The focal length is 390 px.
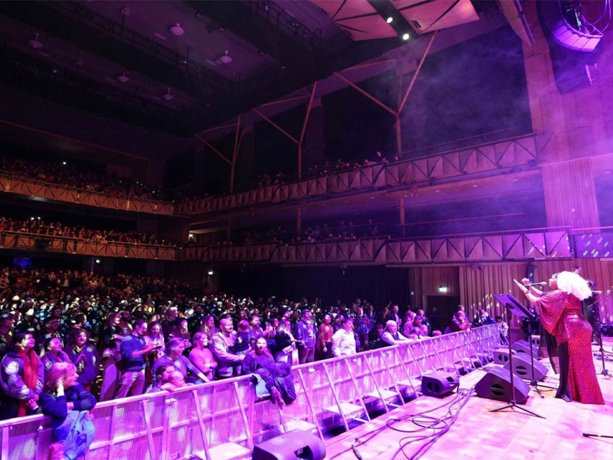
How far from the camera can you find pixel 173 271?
25785 millimetres

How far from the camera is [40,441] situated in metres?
2.88

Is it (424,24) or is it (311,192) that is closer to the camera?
(424,24)

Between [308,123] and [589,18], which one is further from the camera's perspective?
[308,123]

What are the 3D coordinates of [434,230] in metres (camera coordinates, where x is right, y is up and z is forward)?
(5.37, -0.01, 16.37)

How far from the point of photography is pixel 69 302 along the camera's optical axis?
11892 mm

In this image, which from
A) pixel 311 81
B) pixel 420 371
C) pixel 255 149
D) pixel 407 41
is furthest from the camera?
pixel 255 149

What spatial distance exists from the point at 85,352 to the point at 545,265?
1356 centimetres

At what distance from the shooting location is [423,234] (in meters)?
15.8

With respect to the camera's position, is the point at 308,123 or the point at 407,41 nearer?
the point at 407,41

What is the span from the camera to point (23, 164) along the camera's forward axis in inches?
777

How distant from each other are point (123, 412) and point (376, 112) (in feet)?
58.6

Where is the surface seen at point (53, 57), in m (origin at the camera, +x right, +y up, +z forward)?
(-11.81, 8.05, 17.58)

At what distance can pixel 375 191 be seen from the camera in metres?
16.8

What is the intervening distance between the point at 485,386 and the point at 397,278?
1158cm

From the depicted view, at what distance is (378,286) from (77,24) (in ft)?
52.4

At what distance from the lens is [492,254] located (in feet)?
44.9

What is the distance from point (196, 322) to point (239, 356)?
5.19 meters

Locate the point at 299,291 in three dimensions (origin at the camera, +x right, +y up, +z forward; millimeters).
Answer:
(-413, -3285, 20560)

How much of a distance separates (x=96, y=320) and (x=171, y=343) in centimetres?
746

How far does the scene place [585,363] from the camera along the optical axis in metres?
5.22

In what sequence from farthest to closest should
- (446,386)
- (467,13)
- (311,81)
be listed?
1. (311,81)
2. (467,13)
3. (446,386)

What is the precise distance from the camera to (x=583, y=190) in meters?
12.4
